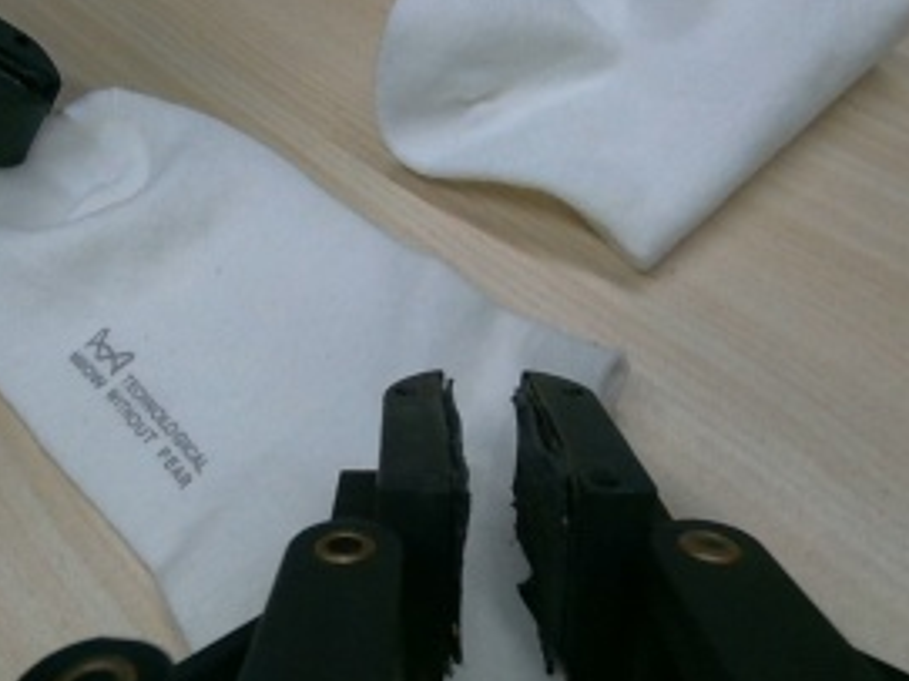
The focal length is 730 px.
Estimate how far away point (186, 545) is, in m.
0.134
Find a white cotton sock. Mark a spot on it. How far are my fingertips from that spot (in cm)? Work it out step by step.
Where the fingertips would meet: pixel (475, 427), depth ≈ 11.2 cm
White cotton sock: pixel (196, 317), depth ≈ 15.6 cm
Ahead = object depth − fingertip depth = 15.6 − 11.2 = 4.4 cm
Right of the fingertips ≈ -5.6 cm
Down from the fingertips ≈ -2.1 cm
Total distance = √(ahead² + right² + down²) = √(4.4² + (-5.6)² + (-2.1)²) = 7.4 cm
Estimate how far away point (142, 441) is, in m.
0.145
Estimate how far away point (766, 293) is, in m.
0.141
